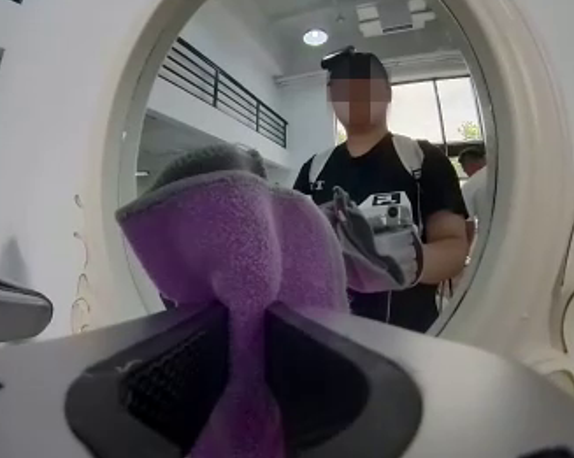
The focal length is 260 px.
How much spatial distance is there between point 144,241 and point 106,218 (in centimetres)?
28.9

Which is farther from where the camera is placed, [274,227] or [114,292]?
[114,292]

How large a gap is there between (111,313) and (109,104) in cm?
30.8

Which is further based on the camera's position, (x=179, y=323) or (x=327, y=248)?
(x=327, y=248)

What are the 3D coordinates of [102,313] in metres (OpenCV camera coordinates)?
(-0.257, 0.132, 0.328)

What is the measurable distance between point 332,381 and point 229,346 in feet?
0.152

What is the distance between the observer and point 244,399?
0.115 meters

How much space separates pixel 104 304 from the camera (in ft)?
1.068

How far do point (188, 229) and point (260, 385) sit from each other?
0.253 feet

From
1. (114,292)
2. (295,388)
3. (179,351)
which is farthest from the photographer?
(114,292)

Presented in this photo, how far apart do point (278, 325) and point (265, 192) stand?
0.179 ft

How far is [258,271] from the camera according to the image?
0.355 ft

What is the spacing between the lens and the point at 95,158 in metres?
0.326

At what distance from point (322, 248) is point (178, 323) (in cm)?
6.8

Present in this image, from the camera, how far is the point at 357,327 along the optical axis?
0.092 metres

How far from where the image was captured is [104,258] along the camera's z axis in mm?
319

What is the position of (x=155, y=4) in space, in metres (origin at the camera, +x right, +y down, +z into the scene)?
(-0.191, -0.331, 0.275)

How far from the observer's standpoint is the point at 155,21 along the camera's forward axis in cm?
29.2

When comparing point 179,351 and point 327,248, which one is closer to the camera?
point 179,351

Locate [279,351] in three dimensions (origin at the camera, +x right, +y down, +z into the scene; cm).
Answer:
(-0.2, 4.9, 10.5)

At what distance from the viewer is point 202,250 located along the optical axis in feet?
0.357

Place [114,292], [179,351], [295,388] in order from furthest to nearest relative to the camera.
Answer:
[114,292], [295,388], [179,351]

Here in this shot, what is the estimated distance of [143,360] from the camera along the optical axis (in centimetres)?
6.2
